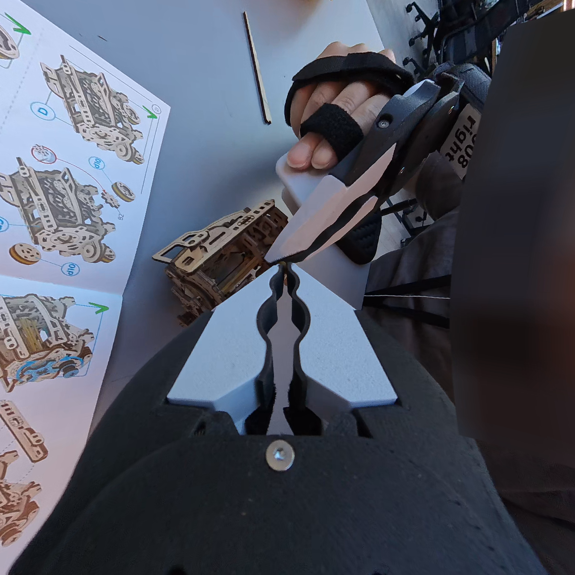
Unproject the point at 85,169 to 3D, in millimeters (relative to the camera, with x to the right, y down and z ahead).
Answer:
(-126, -73, 150)

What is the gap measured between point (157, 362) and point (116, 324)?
108 mm

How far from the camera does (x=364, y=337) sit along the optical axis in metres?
0.08

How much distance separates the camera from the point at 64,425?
13.9 centimetres

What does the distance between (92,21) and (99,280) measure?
17.1 centimetres

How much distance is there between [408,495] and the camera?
45 mm

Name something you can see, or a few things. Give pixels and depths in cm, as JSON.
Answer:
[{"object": "booklet", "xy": [62, 217], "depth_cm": 14.1}]

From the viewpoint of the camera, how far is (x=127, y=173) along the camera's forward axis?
0.548 ft

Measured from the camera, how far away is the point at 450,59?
2540 millimetres

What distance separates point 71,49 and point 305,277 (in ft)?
0.67

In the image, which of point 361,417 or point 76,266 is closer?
point 361,417

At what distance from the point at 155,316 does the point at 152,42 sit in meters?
0.21

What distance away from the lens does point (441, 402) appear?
0.06m

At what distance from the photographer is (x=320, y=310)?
96 mm

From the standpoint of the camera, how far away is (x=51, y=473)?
0.442 ft

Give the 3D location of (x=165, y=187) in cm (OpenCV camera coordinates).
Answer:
(-9.4, -7.7, 18.6)

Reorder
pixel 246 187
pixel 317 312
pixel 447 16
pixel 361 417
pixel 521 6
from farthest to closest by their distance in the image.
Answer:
pixel 447 16, pixel 521 6, pixel 246 187, pixel 317 312, pixel 361 417

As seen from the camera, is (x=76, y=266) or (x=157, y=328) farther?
(x=157, y=328)
